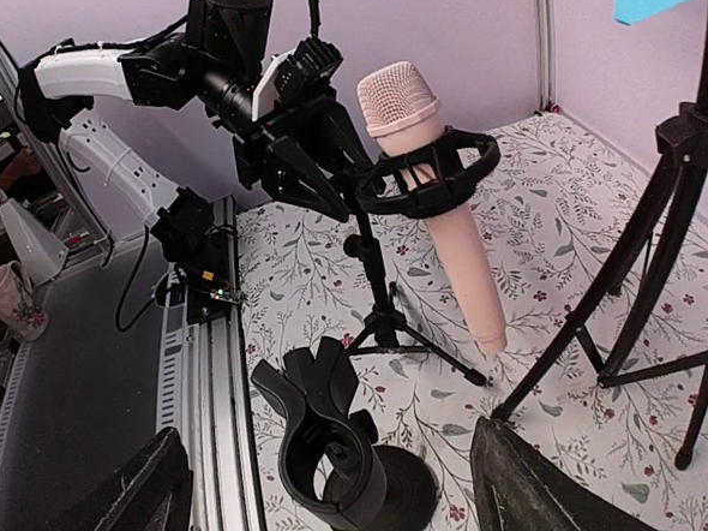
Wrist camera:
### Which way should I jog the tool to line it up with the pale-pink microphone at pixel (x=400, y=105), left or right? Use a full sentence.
In the photo, the pale-pink microphone at pixel (x=400, y=105) is found to the right of the gripper.

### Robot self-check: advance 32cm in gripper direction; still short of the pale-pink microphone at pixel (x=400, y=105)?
No.

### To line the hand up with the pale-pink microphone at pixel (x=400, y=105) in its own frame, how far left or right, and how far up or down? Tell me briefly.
Go 4.2cm right and 6.2cm up.

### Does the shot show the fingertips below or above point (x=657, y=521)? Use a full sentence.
In the shot, the fingertips are above point (x=657, y=521).

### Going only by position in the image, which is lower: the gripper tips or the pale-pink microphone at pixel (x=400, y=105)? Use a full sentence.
The gripper tips are lower in the image.

